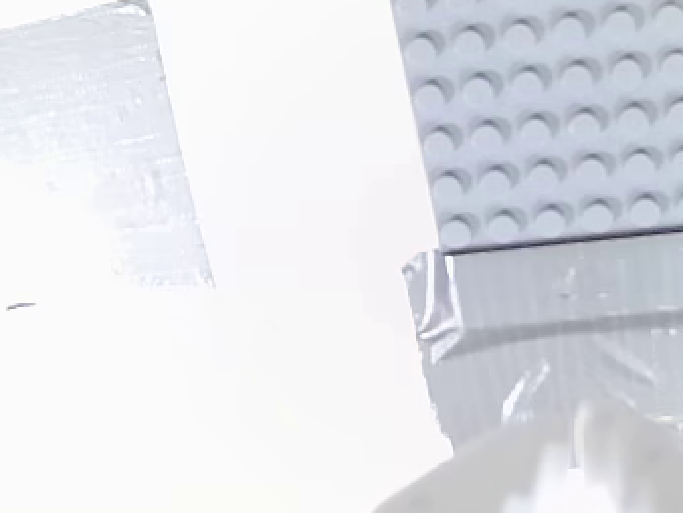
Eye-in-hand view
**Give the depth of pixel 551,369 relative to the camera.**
0.193m

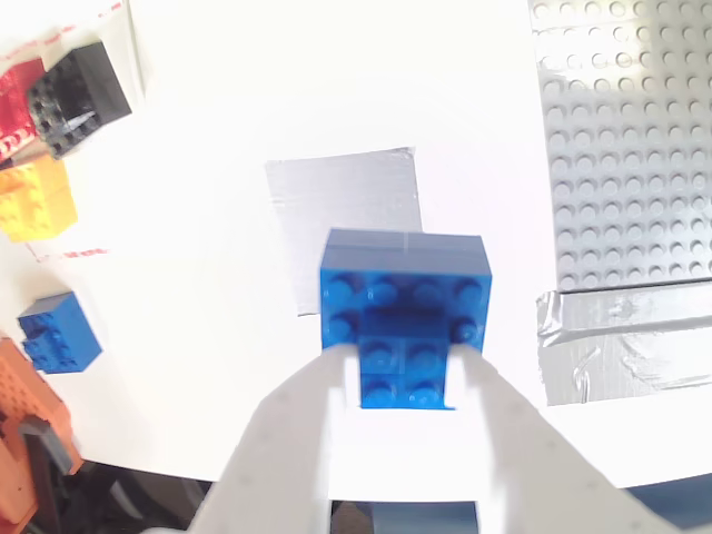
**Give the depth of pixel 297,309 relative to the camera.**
0.228m

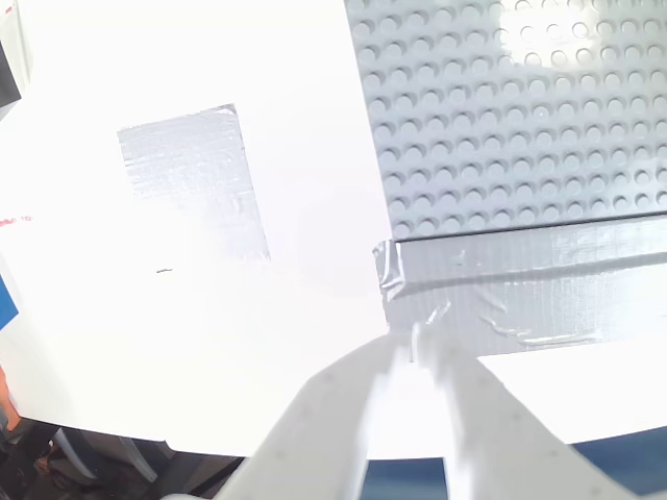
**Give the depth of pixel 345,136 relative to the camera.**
0.174m

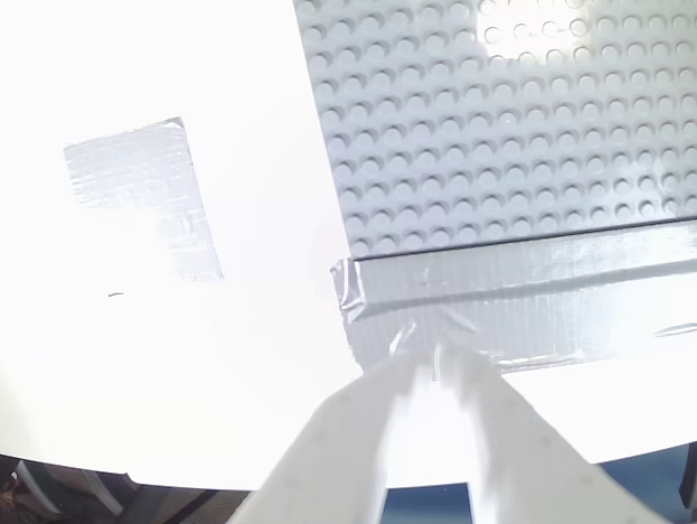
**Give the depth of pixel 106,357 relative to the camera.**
0.228m

